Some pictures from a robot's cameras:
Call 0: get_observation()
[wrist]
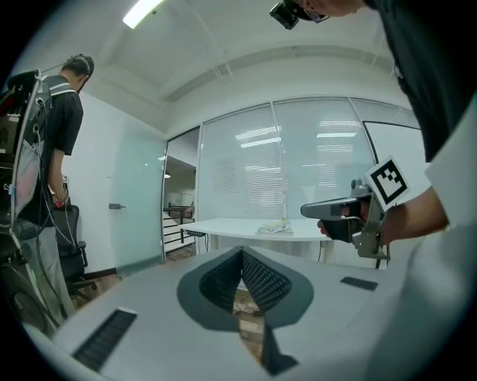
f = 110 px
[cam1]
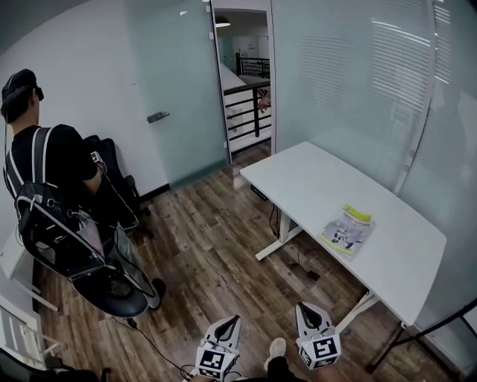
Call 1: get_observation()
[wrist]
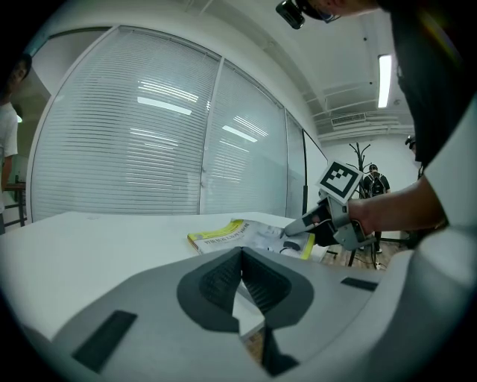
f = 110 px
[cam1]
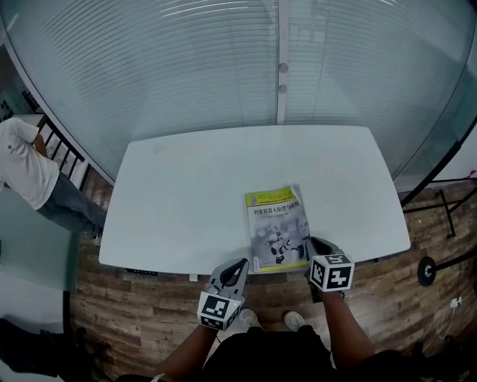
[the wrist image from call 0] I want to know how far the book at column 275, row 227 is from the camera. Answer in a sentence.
From the lens, the book at column 275, row 227 is about 0.61 m away.

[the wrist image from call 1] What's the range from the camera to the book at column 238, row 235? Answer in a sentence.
Measured from the camera, the book at column 238, row 235 is 0.30 m away.

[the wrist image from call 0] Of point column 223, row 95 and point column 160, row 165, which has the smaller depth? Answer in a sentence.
The nearer to the camera, of point column 223, row 95 and point column 160, row 165, is point column 223, row 95.

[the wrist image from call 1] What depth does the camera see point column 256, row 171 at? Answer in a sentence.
Seen from the camera, point column 256, row 171 lies at a depth of 0.98 m.

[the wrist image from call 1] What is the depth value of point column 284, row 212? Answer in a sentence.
The distance between the lens and point column 284, row 212 is 1.31 m.

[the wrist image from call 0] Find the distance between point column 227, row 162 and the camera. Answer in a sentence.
The distance from the camera to point column 227, row 162 is 1.35 m.

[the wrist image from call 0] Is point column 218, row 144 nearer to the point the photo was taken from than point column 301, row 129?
no

